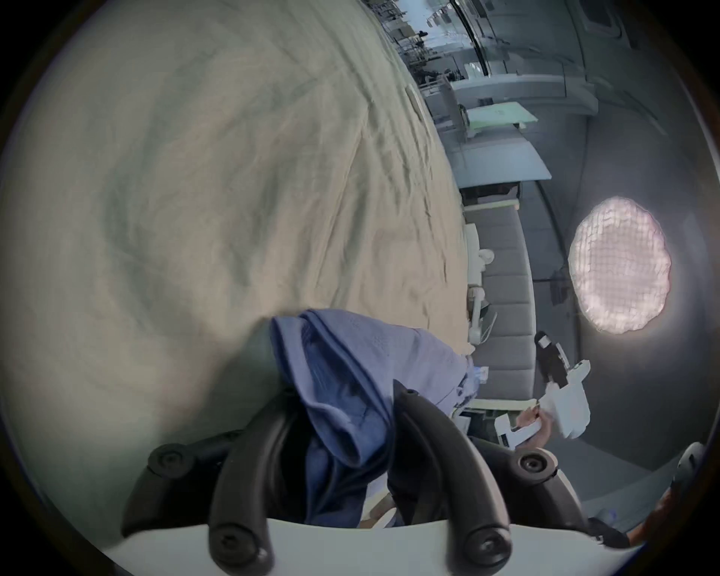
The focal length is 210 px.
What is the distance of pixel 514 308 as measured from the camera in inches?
36.09

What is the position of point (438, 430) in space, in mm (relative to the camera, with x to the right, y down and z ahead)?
(27, 50, 61)

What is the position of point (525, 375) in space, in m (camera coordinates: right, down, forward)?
(0.796, 0.418, 0.770)

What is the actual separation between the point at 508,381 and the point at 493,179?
2745mm

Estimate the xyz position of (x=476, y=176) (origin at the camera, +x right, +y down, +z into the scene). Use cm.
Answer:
(167.3, -161.9, 250.7)

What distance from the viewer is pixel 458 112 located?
83.63 inches

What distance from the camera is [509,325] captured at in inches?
35.62

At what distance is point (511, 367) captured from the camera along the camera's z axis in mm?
825

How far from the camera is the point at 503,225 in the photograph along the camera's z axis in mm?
1086

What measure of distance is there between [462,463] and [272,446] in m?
0.060

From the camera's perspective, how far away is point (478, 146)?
2744 millimetres

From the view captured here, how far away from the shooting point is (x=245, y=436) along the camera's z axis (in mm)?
53

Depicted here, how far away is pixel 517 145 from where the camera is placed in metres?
2.318

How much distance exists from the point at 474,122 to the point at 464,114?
2.514 ft

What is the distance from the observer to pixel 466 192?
2588mm

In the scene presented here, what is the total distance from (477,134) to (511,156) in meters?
0.966

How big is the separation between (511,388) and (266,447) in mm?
1140
